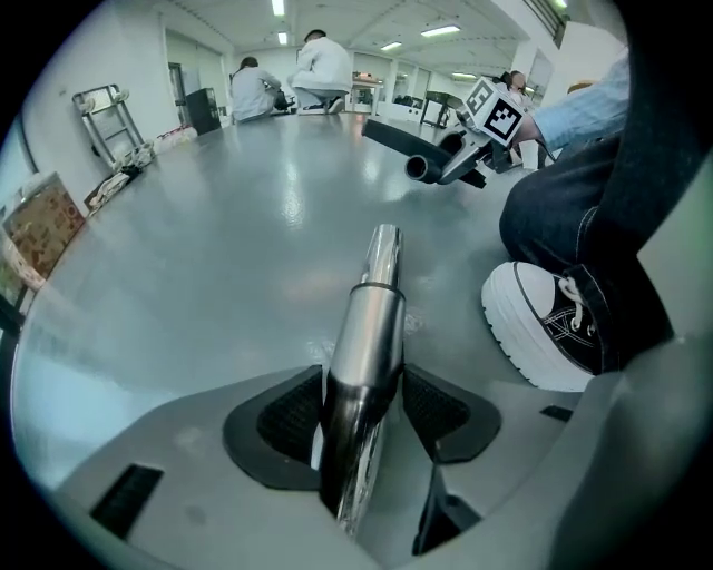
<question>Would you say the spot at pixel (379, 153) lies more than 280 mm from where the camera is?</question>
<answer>Yes.</answer>
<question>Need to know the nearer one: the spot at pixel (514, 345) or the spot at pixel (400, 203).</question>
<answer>spot at pixel (514, 345)</answer>
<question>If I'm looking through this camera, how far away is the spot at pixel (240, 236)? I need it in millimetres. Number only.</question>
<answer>189</answer>
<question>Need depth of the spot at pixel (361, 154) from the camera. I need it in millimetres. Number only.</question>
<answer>399</answer>
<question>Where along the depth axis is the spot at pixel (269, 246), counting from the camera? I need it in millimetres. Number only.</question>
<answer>183</answer>
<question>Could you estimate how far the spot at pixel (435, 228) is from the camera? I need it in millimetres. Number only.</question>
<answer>233</answer>
